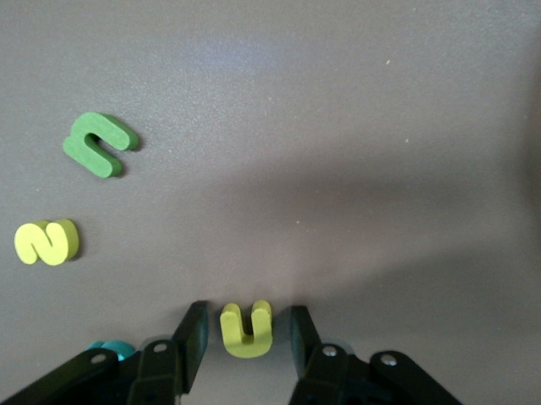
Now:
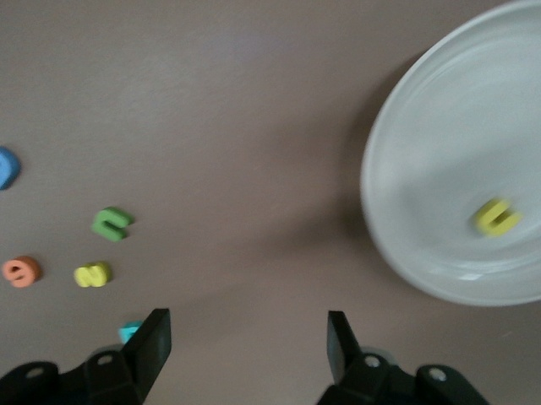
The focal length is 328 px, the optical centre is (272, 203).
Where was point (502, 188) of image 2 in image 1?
out of view
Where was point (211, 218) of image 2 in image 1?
[284, 153]
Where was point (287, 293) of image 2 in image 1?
[399, 308]
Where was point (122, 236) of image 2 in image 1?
[117, 172]
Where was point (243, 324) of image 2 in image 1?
hidden
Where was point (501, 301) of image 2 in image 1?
out of view
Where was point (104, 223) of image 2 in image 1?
[89, 137]
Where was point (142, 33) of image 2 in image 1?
out of view
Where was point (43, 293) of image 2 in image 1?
out of view
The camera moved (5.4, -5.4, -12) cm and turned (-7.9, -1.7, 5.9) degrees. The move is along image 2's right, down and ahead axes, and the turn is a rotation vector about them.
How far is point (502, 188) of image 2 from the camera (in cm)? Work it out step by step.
Same point in image 1: out of view, so can't triangulate
Depth by eye ≈ 23.3 cm
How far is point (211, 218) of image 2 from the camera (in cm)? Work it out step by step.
Same point in image 1: (284, 153)
Lens distortion: small
With the camera's turn undone = (284, 153) rotated by (7.9, 1.7, -5.9) degrees = (287, 104)
Parallax in y = 104 - 218 = -114 px
Pixels from centre = 104 - 203 = -99 px
Depth = (focal length · move down - pixels from centre · move ahead) / parallax = (328 · (-5.4) - (-99) · (-12)) / (-114) = (-1771.2 - 1188) / (-114) = -2959.2 / (-114) = 26.0 cm
